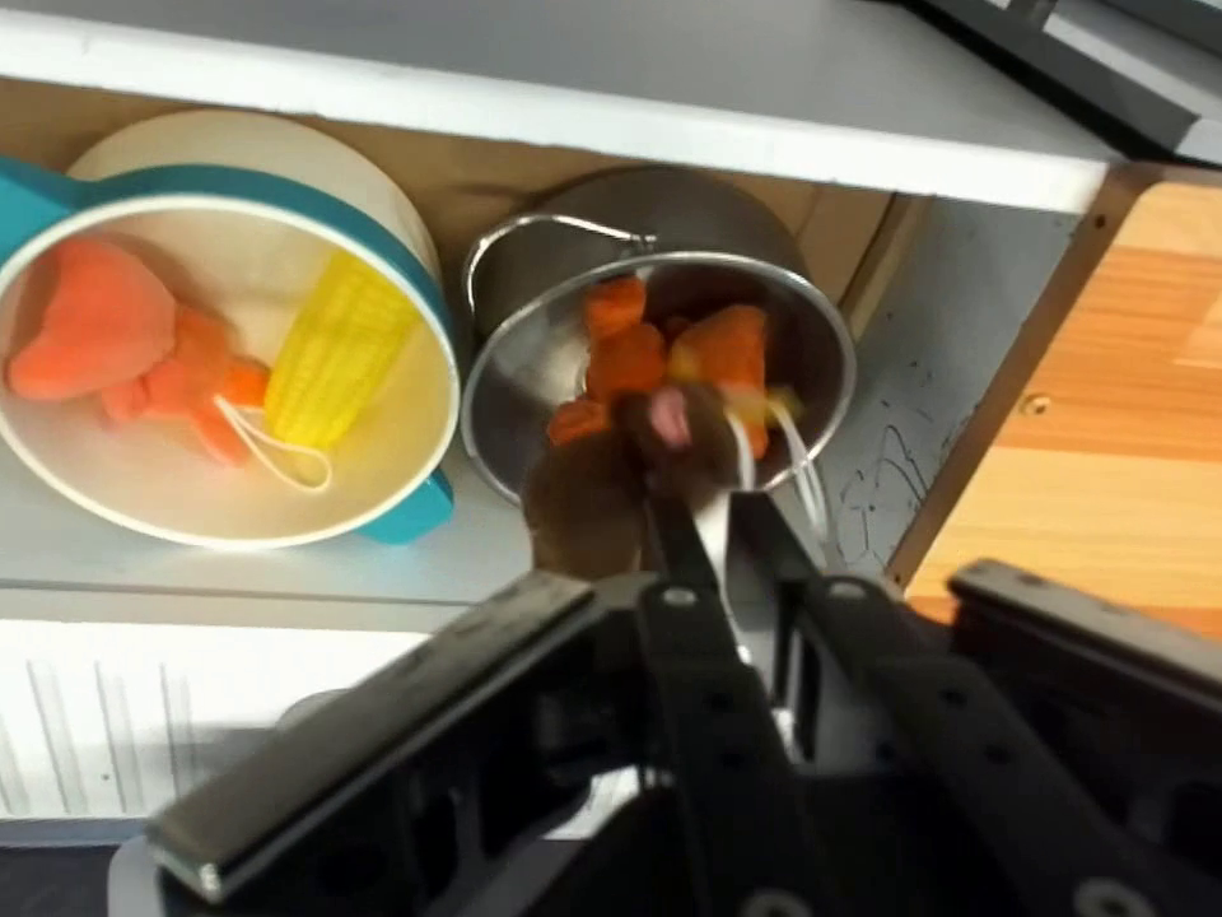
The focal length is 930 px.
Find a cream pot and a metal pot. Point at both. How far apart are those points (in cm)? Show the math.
Cream pot: at (252, 144), depth ≈ 24.2 cm
Metal pot: at (717, 219), depth ≈ 27.4 cm
Difference in the image plane ≈ 12.6 cm
Depth difference = 27.4 - 24.2 = 3.2 cm
Straight-line distance = √(difference in the image plane² + depth difference²) = √(12.6² + 3.2²) = 13.0 cm
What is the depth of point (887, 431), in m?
0.30
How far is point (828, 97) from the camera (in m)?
0.23
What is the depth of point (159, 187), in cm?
21.9
